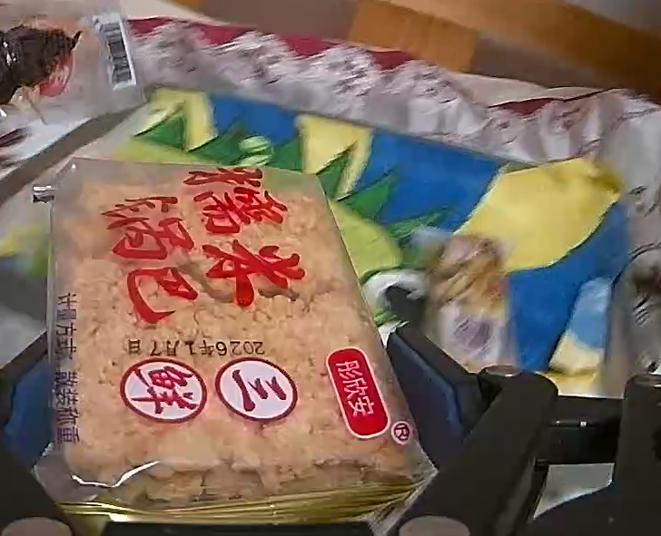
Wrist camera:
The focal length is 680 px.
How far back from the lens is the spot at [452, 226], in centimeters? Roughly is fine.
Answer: The spot at [452, 226] sits about 44 cm away.
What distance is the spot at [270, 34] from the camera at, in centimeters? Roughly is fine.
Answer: It's about 52 cm away.
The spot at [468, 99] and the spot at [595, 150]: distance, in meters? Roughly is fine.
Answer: Roughly 0.11 m.
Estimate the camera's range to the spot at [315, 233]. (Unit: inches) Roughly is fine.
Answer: I'd estimate 6 in.
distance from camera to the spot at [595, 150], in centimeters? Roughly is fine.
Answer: Depth: 50 cm.
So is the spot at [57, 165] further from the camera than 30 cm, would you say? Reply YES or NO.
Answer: YES
